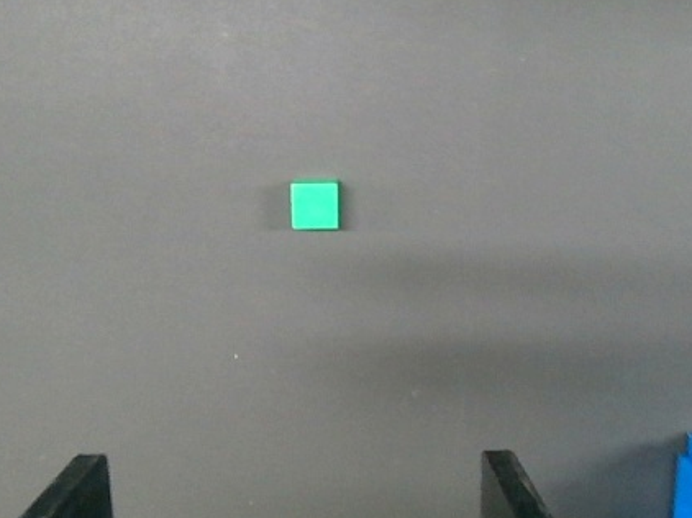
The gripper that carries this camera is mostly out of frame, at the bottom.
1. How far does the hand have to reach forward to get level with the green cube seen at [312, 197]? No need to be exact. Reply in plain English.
The axial distance from the jaws to the green cube seen at [312, 197] is 35 cm.
